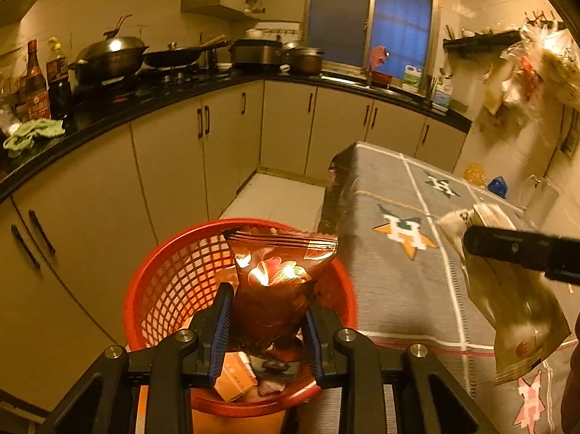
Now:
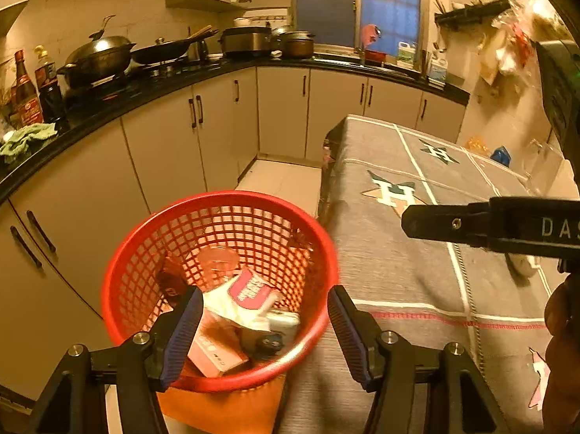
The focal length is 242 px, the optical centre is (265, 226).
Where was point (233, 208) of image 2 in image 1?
hidden
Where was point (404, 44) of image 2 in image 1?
[411, 67]
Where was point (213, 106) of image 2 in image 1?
[220, 117]
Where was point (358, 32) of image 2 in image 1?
[367, 52]
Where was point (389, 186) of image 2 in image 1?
[398, 221]
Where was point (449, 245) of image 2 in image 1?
[449, 281]
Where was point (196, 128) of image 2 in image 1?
[202, 138]
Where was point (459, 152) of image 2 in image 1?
[460, 184]
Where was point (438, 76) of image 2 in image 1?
[442, 101]
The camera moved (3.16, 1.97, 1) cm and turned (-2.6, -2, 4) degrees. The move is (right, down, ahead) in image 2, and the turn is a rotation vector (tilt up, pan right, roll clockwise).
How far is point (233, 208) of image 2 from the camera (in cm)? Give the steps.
Match in image 1: hidden, so can't triangulate
Depth by eye ≈ 27.3 cm
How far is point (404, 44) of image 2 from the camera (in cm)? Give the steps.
Match in image 1: (411, 67)
Lens distortion: too large to triangulate
Depth by eye ≈ 126.6 cm
